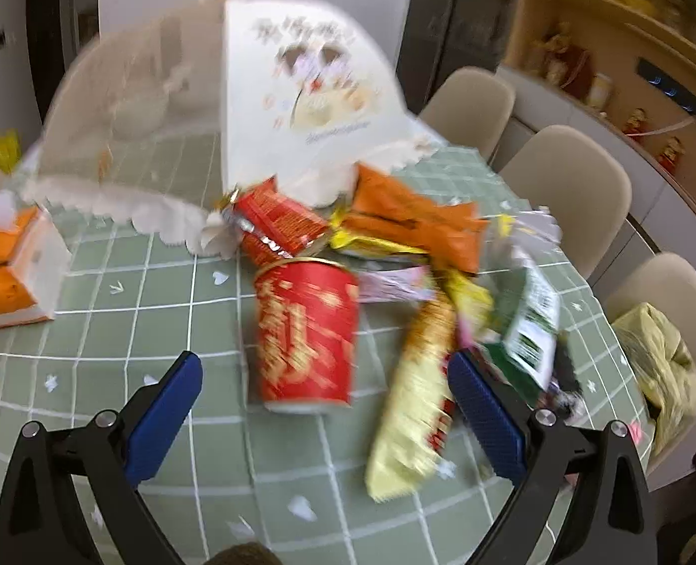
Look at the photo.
The range offset of the surface at <542, 253> beyond the surface at <197, 421> is 121mm.
The distance between the lens and the surface at <146, 235> is 258mm.
In terms of distance to the camera, between the surface at <128, 75> and the surface at <406, 15> the larger belongs to the surface at <406, 15>.
